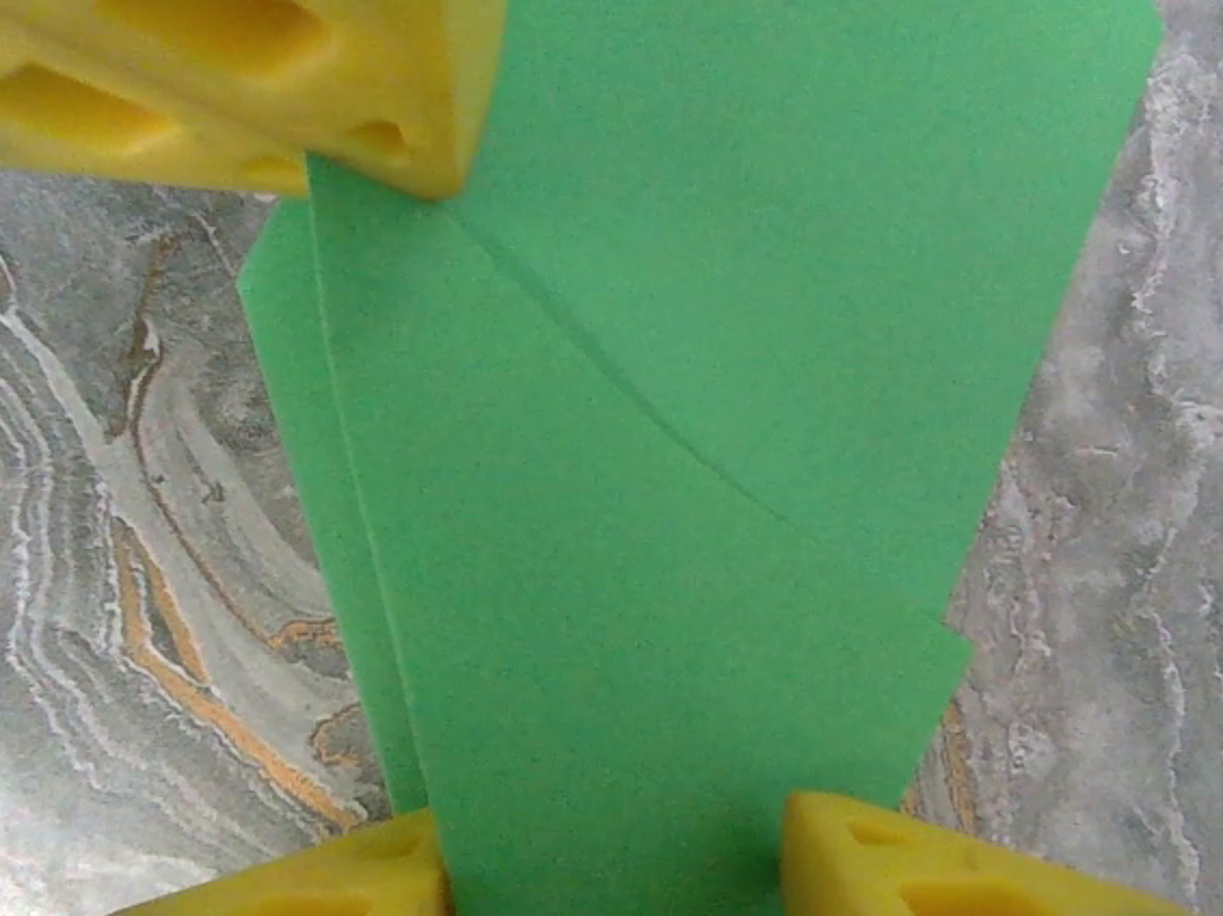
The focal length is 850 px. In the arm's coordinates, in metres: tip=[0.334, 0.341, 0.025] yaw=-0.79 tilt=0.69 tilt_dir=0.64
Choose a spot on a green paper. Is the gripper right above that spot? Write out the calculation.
Green paper: at (638, 659)
Where the gripper would land: (638, 839)
Error right in the image ≈ 0.001 m
Error up in the image ≈ 0.019 m
Image right, in the arm's axes = (cos(yaw), sin(yaw)) = (cos(-0.79), sin(-0.79)) = (0.704, -0.710)
Image up, in the arm's axes = (-sin(yaw), cos(yaw)) = (0.710, 0.704)
Move = error right × image right + error up × image up = 0.001 × (0.704, -0.710) + 0.019 × (0.710, 0.704) = (0.014, 0.013) m
Goal = tip + move = (0.334, 0.341) + (0.014, 0.013) = (0.348, 0.354) m
Distance to move = √(0.014² + 0.013²) = 0.019 m
Lined up (within 0.02 m)? 0.019 < 0.02, so yes
